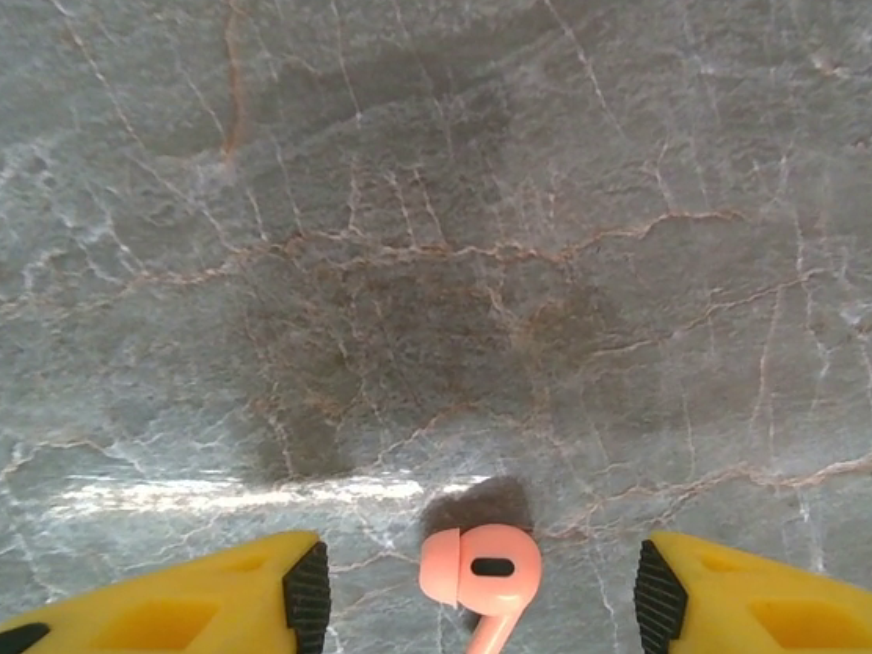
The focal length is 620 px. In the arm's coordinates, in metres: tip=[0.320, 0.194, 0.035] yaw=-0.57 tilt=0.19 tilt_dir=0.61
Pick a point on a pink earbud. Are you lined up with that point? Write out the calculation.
Pink earbud: pixel (483, 570)
Spot straight below the gripper: (475, 488)
Gap right in the image ≈ 0.000 m
Gap up in the image ≈ -0.008 m
Image right, in the arm's axes = (cos(yaw), sin(yaw)) = (cos(-0.57), sin(-0.57)) = (0.842, -0.540)
Image up, in the arm's axes = (-sin(yaw), cos(yaw)) = (0.540, 0.842)
Move = gap right · image right + gap up · image up = 0.000 · (0.842, -0.540) + (-0.008) · (0.540, 0.842) = (-0.004, -0.007) m
Goal = tip + move = (0.320, 0.194) + (-0.004, -0.007) = (0.316, 0.187) m
Distance to move = √((-0.004)² + (-0.007)²) = 0.008 m
Lined up (within 0.02 m)? 0.008 < 0.02, so yes
